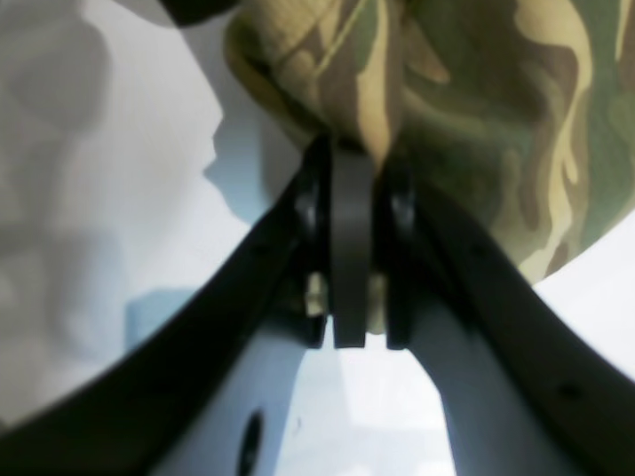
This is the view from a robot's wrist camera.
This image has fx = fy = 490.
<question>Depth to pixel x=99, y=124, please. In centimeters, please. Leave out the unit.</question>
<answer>19.0</answer>
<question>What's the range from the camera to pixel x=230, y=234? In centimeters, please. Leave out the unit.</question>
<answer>19.3</answer>
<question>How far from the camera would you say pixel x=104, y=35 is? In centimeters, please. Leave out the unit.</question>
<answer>18.8</answer>
